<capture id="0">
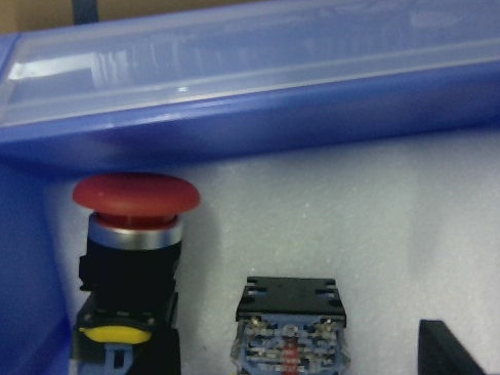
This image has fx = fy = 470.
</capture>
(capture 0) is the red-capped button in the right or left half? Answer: left
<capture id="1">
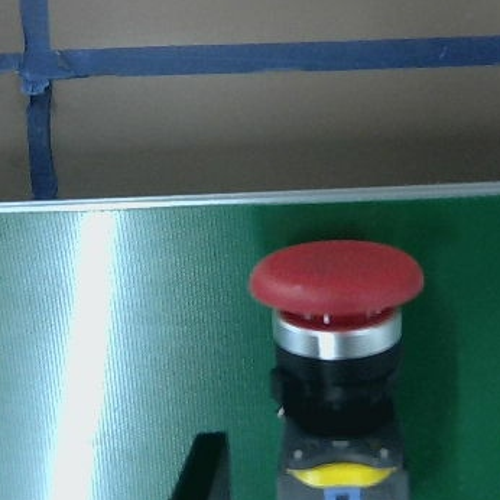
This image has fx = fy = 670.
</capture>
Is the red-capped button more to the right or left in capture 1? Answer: right
